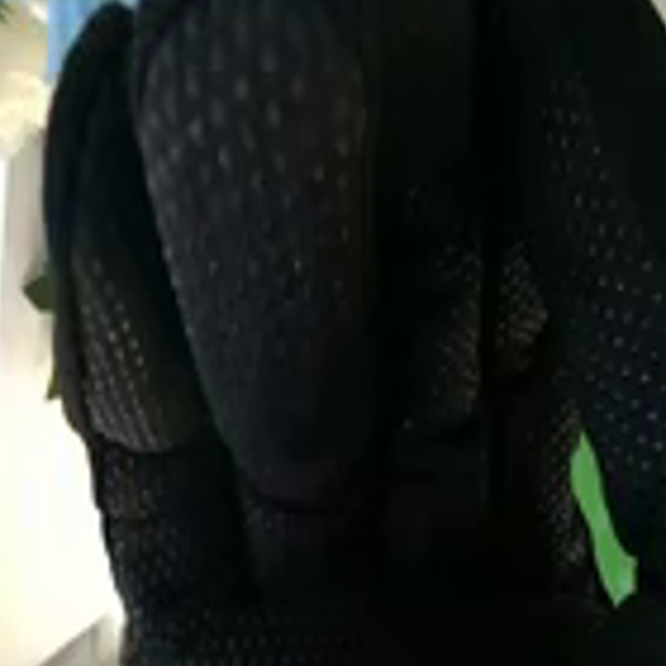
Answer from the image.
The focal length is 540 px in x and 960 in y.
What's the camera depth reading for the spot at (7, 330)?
2.83 m
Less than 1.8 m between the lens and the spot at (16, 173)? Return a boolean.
false
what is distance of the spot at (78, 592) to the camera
3.57 m
